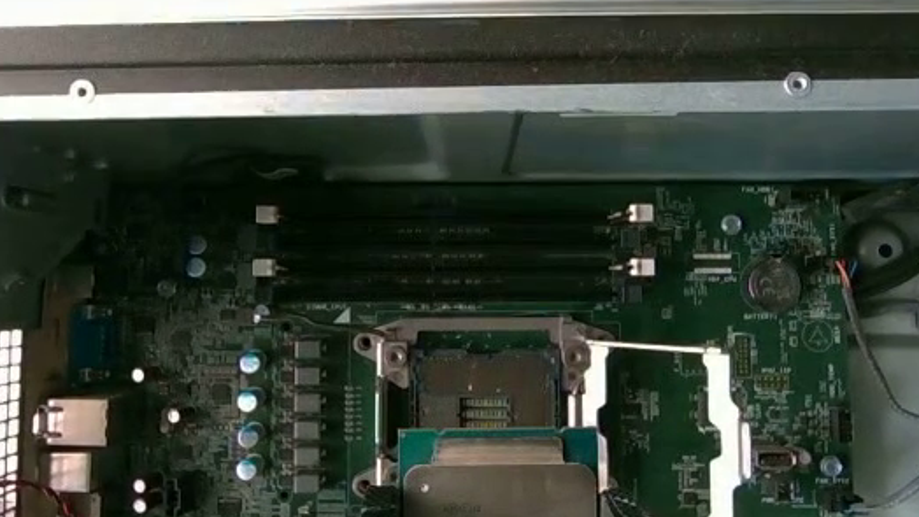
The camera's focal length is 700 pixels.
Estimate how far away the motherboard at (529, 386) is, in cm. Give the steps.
Actual size: about 30.2 cm
Opposite edges: (65, 389), (846, 385)
Apparent size = sqrt((846 - 65)^2 + (389 - 385)^2) = 781 px
Depth = focal length * actual size / apparent size = 700 * 30.2 / 781 = 27.1 cm
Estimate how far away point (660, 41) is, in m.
0.131
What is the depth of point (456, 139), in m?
0.213
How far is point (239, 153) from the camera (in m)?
0.239
